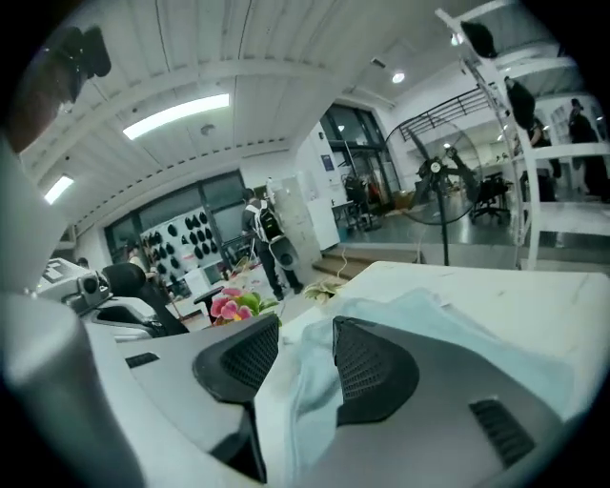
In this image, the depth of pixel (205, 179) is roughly 2.61 meters.
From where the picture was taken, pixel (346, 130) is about 4.06 meters away.
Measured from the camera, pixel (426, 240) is 1.49 meters away.
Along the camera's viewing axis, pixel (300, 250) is 2.73 meters out.
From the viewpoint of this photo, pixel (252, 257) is 2.92 meters away.
